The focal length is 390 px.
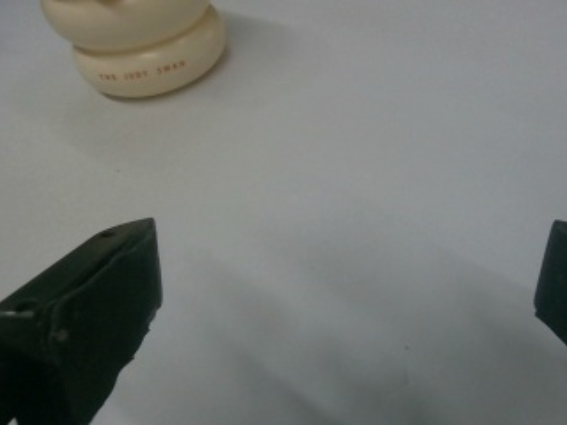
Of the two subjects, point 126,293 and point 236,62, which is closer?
point 126,293

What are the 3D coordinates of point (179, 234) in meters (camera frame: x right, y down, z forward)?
(-0.047, 0.010, 0.181)

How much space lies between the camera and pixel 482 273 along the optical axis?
0.470ft

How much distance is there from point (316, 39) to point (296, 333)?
219 mm

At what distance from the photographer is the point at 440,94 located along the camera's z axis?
21.6cm

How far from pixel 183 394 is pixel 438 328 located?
9.2cm

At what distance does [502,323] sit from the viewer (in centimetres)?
13.0

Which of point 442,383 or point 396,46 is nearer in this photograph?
point 442,383

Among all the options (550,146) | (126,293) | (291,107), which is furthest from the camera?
(291,107)

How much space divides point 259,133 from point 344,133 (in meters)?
0.048

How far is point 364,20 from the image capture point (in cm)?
28.6

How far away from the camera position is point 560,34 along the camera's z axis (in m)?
0.237

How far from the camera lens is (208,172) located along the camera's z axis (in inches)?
8.06

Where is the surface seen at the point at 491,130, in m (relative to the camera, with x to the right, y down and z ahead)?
(0.108, -0.043, 0.191)

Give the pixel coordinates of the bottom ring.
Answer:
(146,68)

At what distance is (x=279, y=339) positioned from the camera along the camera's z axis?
14.1 cm

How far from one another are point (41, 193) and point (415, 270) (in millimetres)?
196

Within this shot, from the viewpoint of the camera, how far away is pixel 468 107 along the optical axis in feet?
0.675
